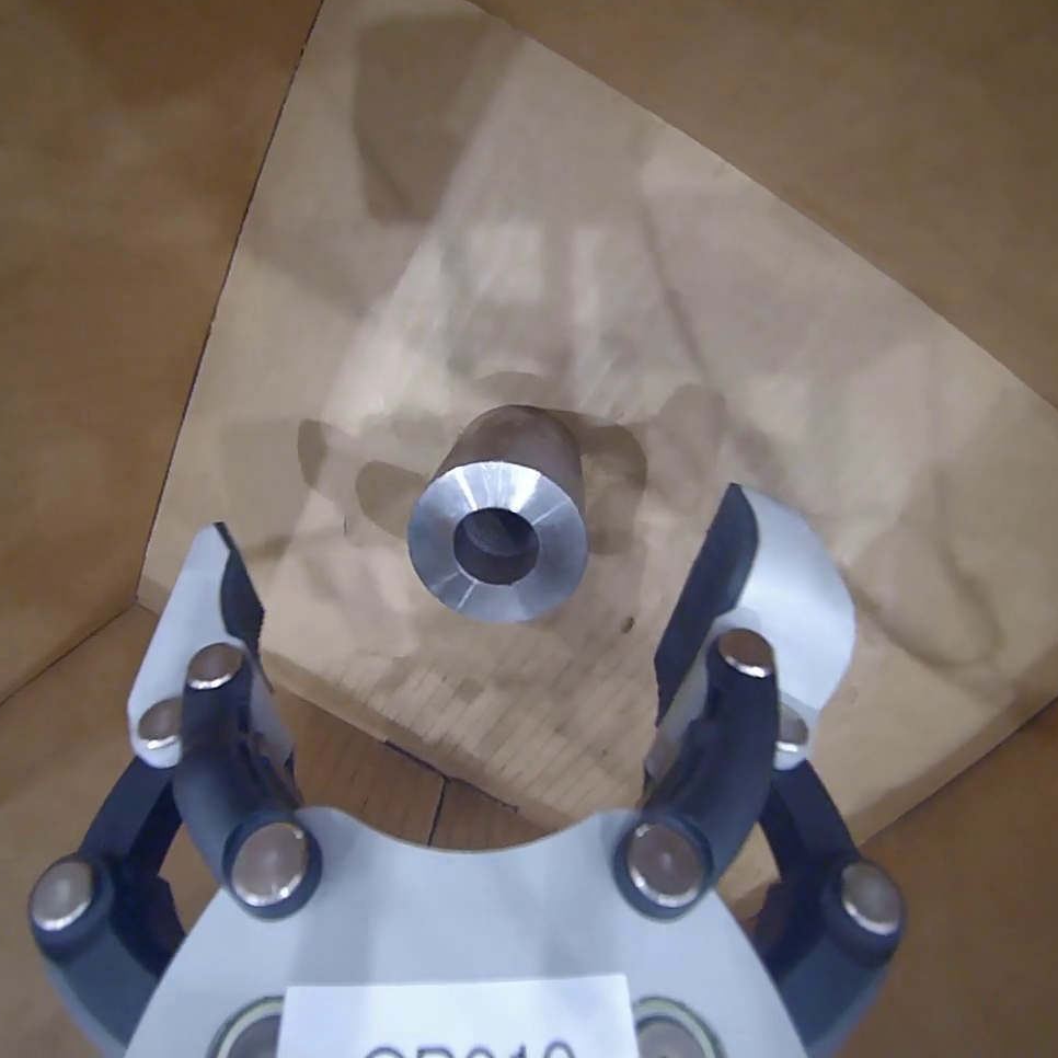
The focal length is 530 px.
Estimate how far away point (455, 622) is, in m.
0.19
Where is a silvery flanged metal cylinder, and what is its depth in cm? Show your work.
Pixel: (495, 533)
Endpoints: (410, 521), (582, 508)
Apparent size = √((582 - 410)² + (521 - 508)²) = 172 px
True size ≈ 3.7 cm
Distance = focal length × true size / apparent size = 530 × 3.7 / 172 = 11.4 cm
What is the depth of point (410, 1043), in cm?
4.4
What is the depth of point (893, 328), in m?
0.13
